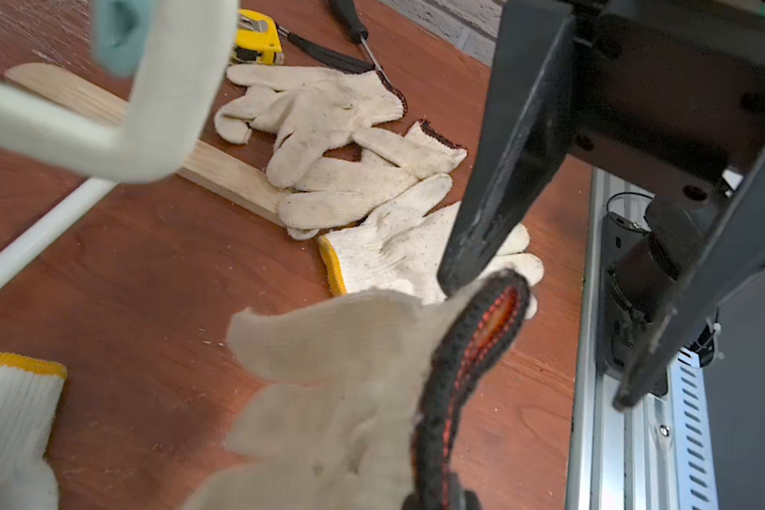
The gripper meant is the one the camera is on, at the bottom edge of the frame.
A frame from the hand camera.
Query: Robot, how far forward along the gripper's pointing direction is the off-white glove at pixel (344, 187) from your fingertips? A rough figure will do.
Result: 0.33 meters
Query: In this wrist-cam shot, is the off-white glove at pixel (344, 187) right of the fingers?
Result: No
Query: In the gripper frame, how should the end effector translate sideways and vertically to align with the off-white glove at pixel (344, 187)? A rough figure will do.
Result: Left by 0.09 meters; down by 0.08 meters
